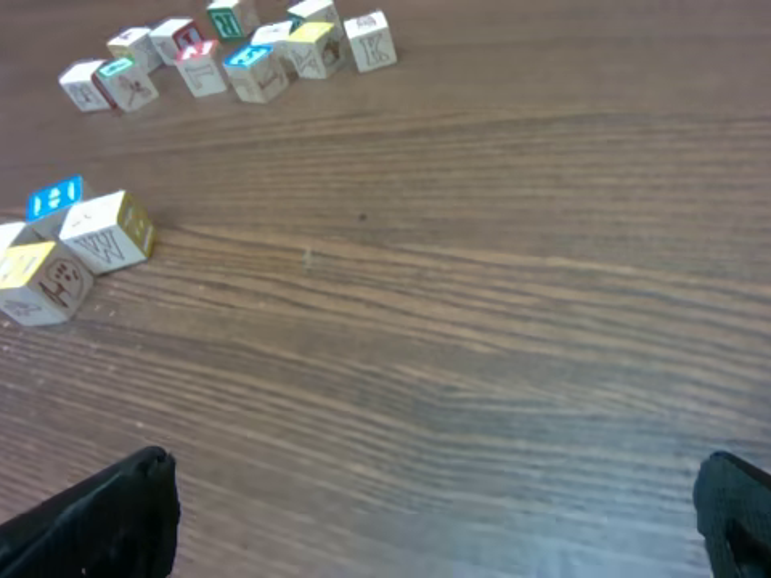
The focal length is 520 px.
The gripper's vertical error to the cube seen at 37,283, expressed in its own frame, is 3 cm down.
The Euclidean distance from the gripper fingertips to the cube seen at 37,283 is 26 cm.
